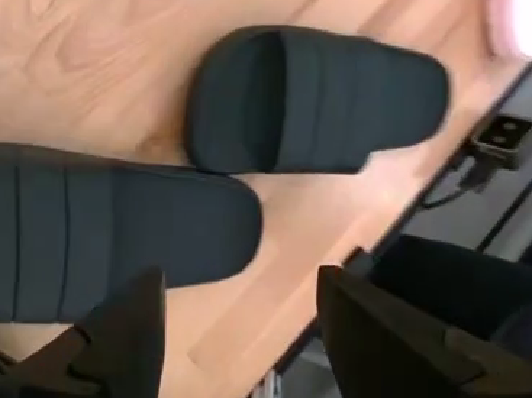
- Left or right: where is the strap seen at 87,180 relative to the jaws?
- left
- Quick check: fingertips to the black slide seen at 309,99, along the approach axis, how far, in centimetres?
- around 19.4 cm
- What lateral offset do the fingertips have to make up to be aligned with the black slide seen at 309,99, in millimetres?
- 56 mm right
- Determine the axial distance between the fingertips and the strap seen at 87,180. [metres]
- around 0.121 m
